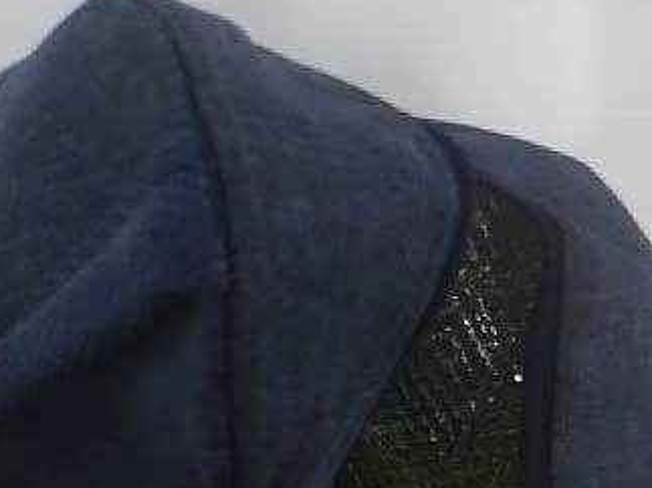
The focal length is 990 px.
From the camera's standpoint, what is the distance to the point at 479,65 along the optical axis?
40.7cm

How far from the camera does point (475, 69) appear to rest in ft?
1.332

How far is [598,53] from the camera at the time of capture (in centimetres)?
43.5

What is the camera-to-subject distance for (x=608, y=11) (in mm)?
443

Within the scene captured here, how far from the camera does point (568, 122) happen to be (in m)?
0.420

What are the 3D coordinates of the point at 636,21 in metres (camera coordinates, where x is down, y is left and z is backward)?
(-0.094, -0.131, -0.448)

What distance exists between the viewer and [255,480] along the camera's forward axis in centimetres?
10.9

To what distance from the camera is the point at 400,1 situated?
399mm

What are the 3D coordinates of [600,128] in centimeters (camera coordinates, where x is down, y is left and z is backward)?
(-4.7, -11.1, -42.6)

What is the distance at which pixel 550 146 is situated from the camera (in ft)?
1.353

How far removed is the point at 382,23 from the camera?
393 millimetres
